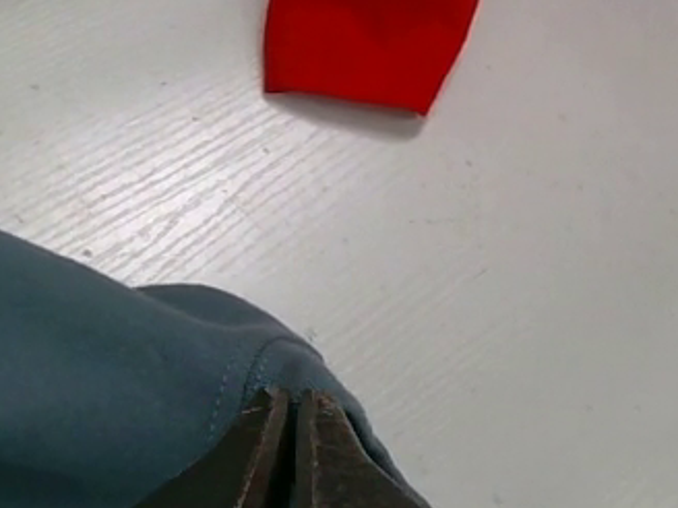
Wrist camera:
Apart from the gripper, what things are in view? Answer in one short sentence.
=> A piece of red fabric and a stitched blue-grey fabric are on a white surface with a wood-grain texture.
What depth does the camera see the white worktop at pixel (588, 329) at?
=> 31.5cm
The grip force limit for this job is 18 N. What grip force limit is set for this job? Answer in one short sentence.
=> The grip force limit is 18 N.
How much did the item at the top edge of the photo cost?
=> Can't tell from the photo.
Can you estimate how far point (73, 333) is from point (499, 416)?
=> 16.4cm
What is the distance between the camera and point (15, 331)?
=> 19.1cm
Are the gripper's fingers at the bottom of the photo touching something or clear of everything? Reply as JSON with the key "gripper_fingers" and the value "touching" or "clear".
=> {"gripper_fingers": "touching"}
